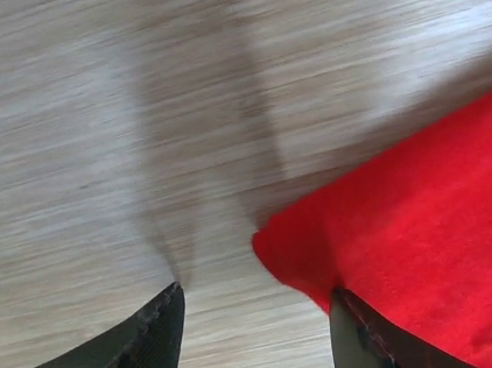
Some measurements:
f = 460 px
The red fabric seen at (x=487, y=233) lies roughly 73 mm from the fingertips.
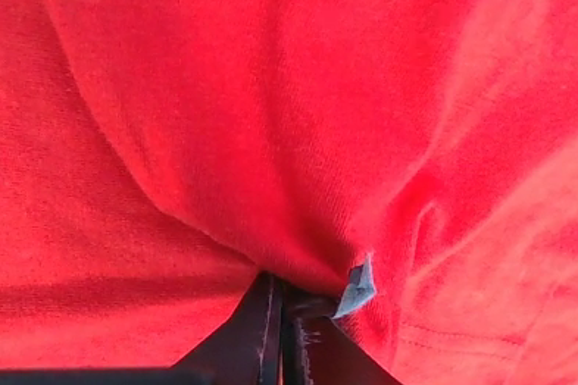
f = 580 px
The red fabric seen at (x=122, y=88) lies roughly 66 mm from the fingertips.
